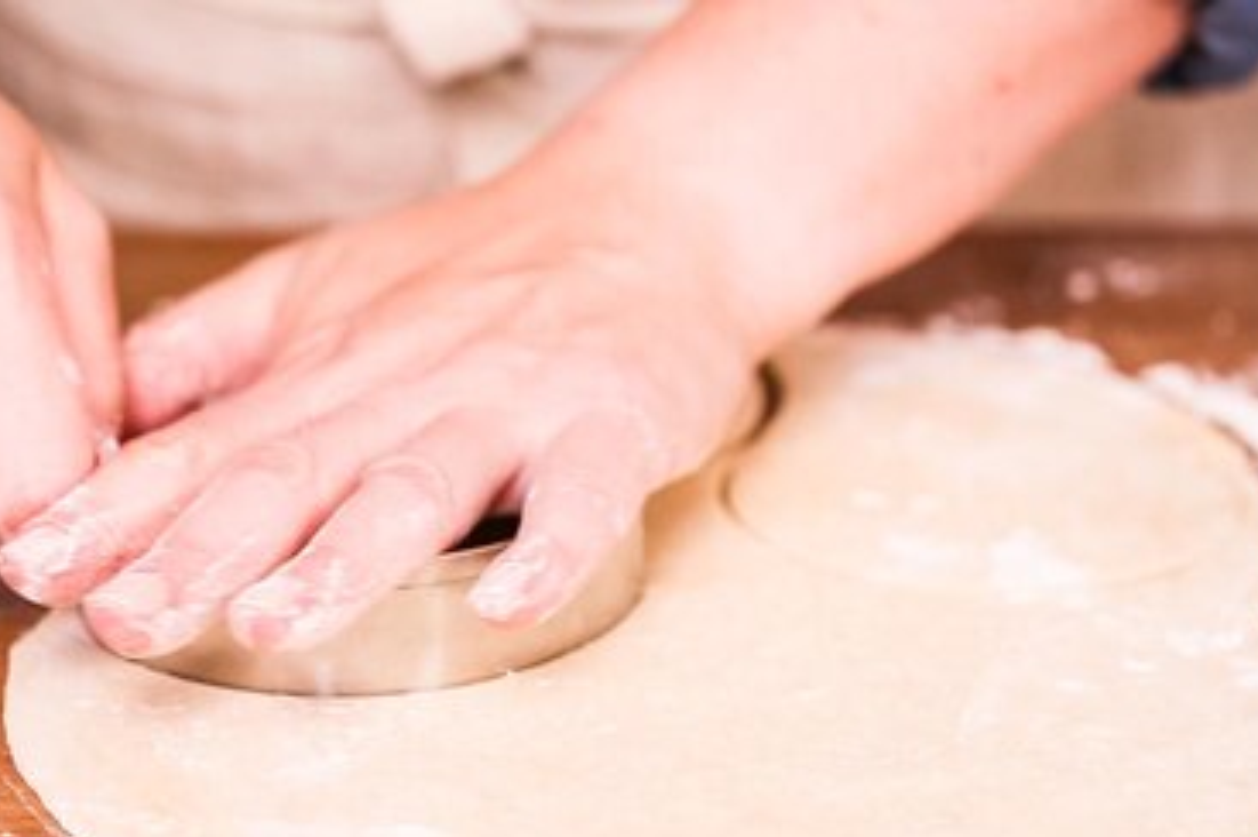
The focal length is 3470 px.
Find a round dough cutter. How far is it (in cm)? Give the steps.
Pixel: (440, 622)
Endpoints: (159, 670), (769, 403)
Size in pixels = sqrt((769 - 159)^2 + (670 - 403)^2) = 666 px
Real size ≈ 13.1 cm
Distance from the camera = focal length * real size / size in pixels = 3470 * 13.1 / 666 = 68.3 cm
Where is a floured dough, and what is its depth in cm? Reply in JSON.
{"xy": [800, 766], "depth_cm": 65.6}
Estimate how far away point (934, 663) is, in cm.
69.3
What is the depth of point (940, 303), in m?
0.91
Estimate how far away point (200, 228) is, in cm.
96.9
